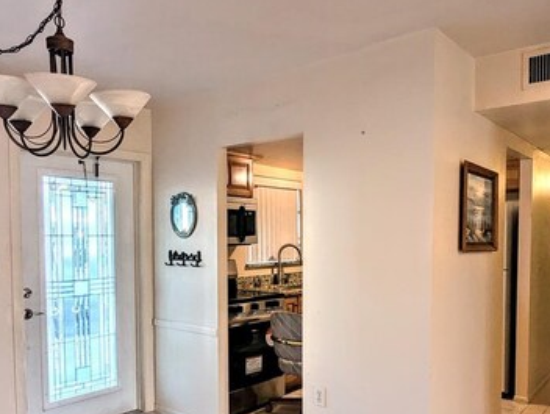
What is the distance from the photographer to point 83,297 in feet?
12.6

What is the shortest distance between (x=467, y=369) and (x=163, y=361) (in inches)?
92.4

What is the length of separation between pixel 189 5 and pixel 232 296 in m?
2.39

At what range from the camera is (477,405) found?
3075 millimetres

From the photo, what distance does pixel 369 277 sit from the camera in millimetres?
2794

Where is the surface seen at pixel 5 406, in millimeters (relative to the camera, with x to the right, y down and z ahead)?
(-1739, 1295, 3172)

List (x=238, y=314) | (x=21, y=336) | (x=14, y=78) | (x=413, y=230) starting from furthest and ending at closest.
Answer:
(x=238, y=314) > (x=21, y=336) > (x=413, y=230) > (x=14, y=78)

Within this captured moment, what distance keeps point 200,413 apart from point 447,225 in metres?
2.30

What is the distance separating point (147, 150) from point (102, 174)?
404 mm

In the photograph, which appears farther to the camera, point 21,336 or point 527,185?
point 527,185

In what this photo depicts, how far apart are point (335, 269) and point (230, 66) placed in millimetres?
1404

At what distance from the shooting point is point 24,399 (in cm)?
327

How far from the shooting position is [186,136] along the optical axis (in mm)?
3918

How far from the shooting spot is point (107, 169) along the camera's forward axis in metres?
4.02

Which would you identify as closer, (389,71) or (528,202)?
(389,71)

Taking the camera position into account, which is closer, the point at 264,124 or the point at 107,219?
the point at 264,124

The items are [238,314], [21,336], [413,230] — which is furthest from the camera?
[238,314]

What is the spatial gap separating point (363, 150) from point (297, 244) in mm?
3030

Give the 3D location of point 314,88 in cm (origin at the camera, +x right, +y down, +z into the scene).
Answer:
(24, -70, 312)

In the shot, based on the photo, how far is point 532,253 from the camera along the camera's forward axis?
167 inches

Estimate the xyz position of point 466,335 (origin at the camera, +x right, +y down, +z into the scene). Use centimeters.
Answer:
(115, 77, 293)

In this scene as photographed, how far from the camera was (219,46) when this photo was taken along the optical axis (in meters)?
2.88

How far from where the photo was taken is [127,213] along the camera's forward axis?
13.4 feet
